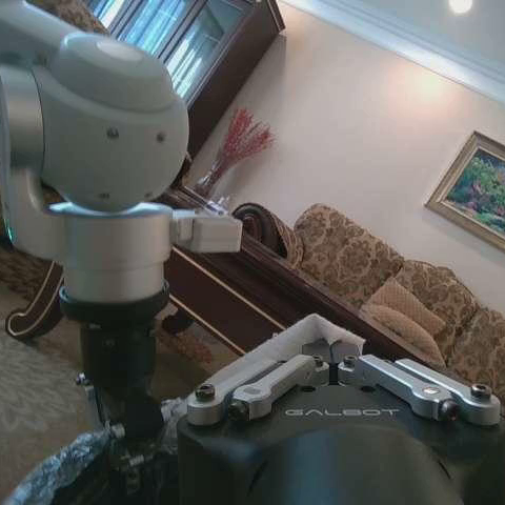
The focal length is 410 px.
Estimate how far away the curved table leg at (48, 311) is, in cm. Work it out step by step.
Actual size ≈ 8.2 cm
Opposite edges: (33, 299), (59, 321)
Apparent size = √((59 - 33)² + (321 - 299)²) = 34 px
Depth = focal length × actual size / apparent size = 410 × 8.2 / 34 = 98.9 cm
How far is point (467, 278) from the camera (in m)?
2.86
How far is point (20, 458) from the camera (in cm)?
70.0
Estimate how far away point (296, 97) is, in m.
3.37
